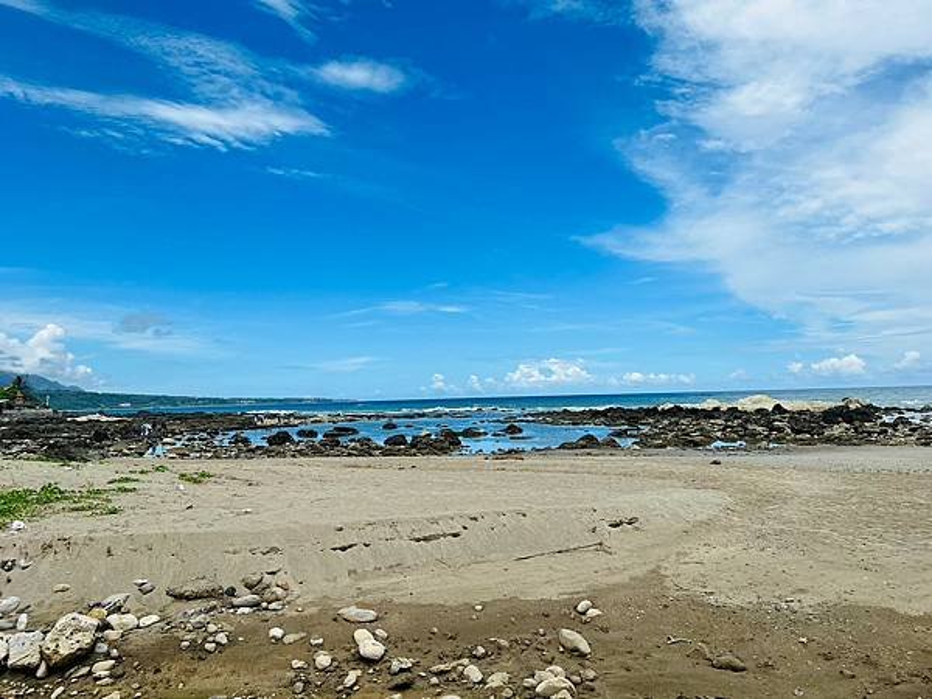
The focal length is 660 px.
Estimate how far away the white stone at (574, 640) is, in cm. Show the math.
Edges: (557, 636), (591, 648)
Physical span ≈ 40.7 cm
Span in the image = sqrt((591 - 557)^2 + (648 - 636)^2) = 36 px
Distance from the camera = focal length * physical span / span in the image = 660 * 40.7 / 36 = 746.2 cm
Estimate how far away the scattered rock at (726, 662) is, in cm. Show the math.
Edges: (710, 660), (747, 667)
Physical span ≈ 39.6 cm
Span in the image = sqrt((747 - 710)^2 + (667 - 660)^2) = 38 px
Distance from the camera = focal length * physical span / span in the image = 660 * 39.6 / 38 = 687.8 cm
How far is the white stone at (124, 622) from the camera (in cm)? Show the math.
Edges: (106, 621), (138, 620)
Physical span ≈ 37.0 cm
Span in the image = sqrt((138 - 106)^2 + (621 - 620)^2) = 32 px
Distance from the camera = focal length * physical span / span in the image = 660 * 37.0 / 32 = 763.1 cm
